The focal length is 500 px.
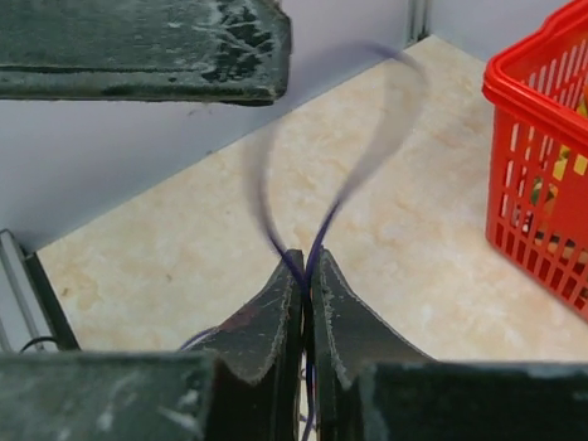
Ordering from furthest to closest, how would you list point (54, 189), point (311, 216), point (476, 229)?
1. point (54, 189)
2. point (311, 216)
3. point (476, 229)

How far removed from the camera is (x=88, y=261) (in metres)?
0.61

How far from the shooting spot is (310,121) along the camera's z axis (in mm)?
730

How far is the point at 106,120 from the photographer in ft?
2.10

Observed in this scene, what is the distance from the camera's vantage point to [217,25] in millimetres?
76

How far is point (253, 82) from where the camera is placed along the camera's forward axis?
0.08 meters

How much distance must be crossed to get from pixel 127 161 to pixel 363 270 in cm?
36.8

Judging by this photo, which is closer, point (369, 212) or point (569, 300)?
point (569, 300)

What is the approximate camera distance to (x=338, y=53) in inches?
31.80

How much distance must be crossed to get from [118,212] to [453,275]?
42.8cm

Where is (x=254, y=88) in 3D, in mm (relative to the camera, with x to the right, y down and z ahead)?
(-6, -21, 79)

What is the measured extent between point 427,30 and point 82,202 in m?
0.64

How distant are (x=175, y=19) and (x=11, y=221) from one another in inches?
26.56

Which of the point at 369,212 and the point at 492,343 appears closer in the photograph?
the point at 492,343

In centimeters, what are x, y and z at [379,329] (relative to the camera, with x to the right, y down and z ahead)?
(1.5, 1.9, 8.9)

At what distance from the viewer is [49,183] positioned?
0.65m

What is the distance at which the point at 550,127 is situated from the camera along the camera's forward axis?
0.36 m

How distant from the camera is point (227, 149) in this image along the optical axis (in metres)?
0.71

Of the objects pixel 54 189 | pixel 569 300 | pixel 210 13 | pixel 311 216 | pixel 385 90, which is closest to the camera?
pixel 210 13

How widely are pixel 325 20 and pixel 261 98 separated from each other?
0.73 m

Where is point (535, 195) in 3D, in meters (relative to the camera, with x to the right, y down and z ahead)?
(0.225, -0.023, 0.444)

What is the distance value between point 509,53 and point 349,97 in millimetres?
376
